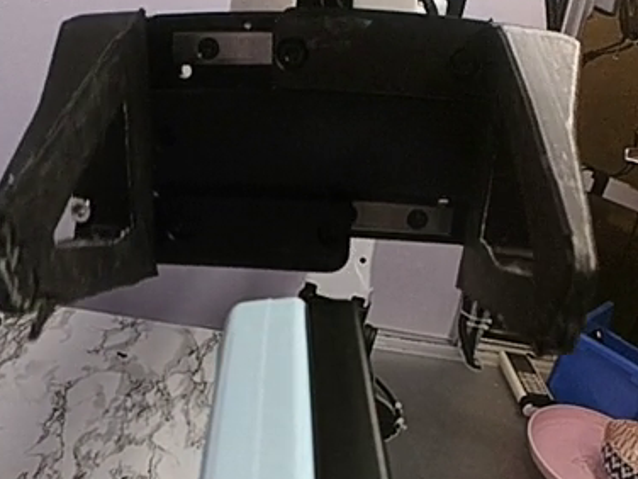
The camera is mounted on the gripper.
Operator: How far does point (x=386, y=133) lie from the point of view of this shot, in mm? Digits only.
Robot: 145
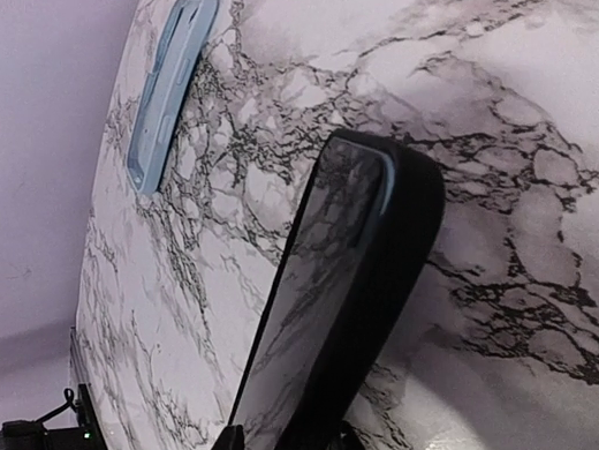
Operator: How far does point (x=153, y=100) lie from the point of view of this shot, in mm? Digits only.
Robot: 300
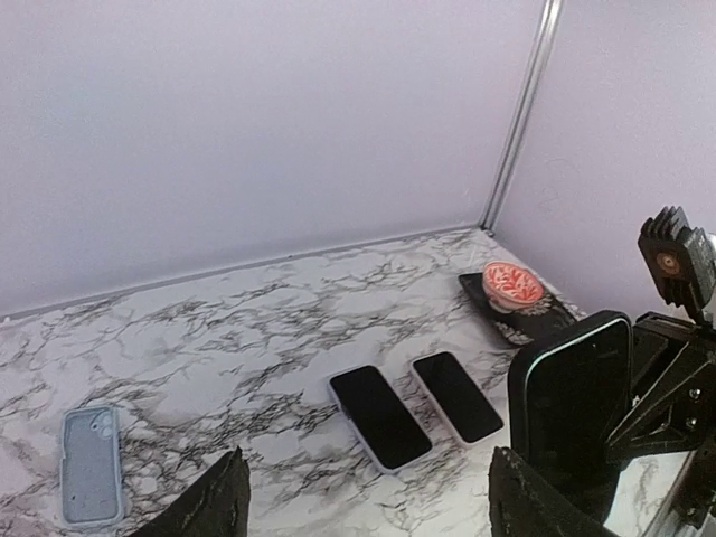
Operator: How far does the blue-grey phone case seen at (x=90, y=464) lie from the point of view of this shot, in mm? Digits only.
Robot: 312
